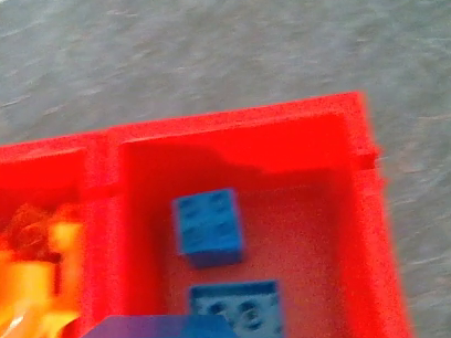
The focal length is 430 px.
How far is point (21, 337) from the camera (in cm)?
21.9
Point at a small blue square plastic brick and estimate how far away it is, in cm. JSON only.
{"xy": [208, 225], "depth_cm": 22.5}
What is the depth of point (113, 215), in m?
0.20
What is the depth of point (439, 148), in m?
0.25
